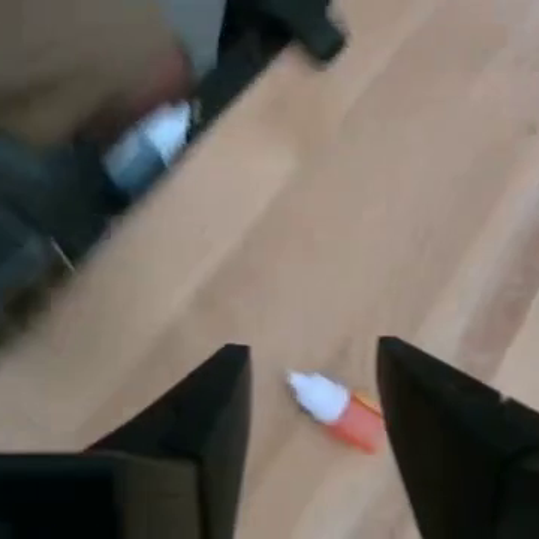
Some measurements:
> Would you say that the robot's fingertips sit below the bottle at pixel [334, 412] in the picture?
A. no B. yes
A
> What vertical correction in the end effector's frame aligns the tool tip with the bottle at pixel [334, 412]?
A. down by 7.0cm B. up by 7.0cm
A
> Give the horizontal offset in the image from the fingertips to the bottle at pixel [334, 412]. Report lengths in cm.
right by 1.6cm
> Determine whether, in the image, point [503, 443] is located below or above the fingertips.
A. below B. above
A
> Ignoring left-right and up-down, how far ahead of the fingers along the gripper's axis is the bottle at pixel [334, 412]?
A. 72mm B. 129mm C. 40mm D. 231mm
A
